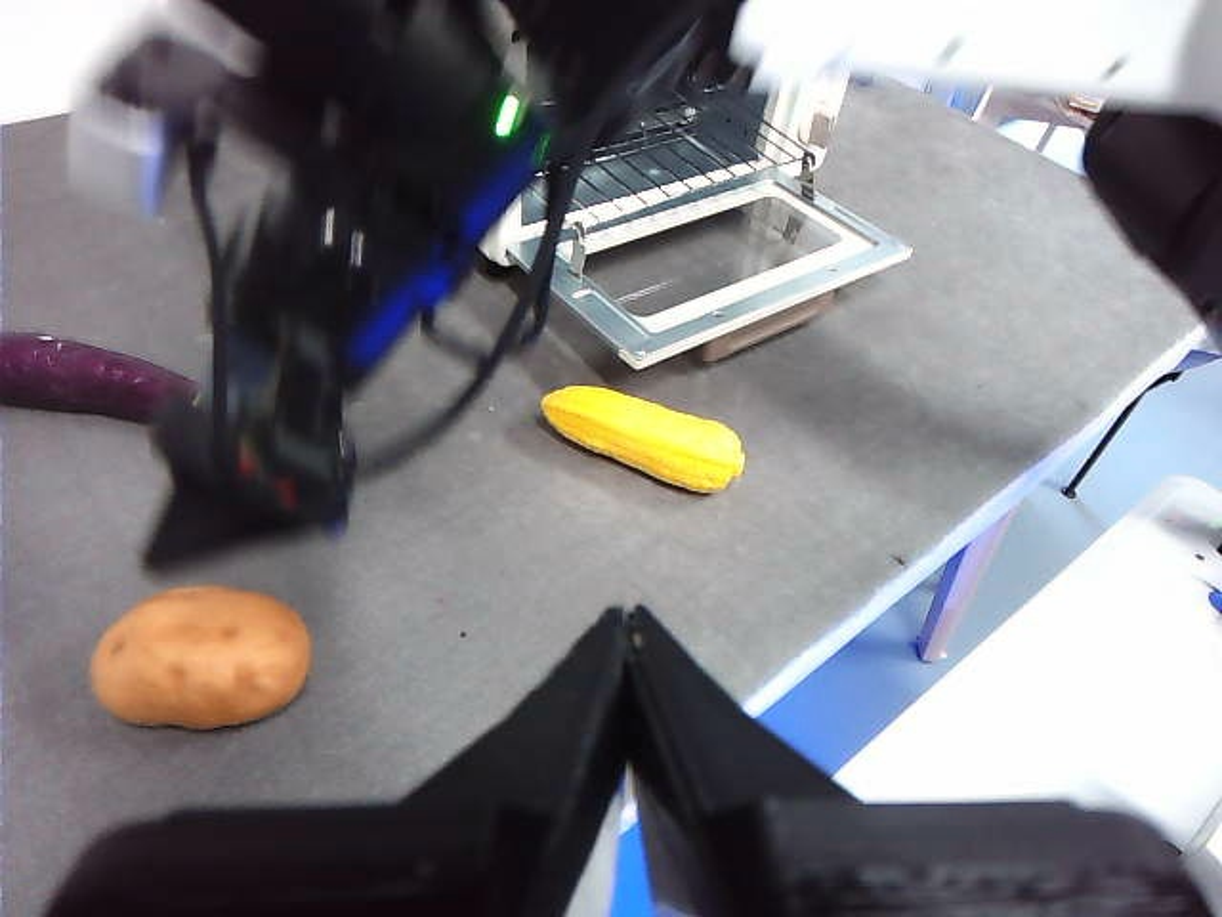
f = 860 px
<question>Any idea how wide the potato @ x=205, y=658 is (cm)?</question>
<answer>6 centimetres</answer>
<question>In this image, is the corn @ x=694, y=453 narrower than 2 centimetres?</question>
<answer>No</answer>
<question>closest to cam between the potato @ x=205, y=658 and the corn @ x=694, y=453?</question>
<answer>The potato</answer>
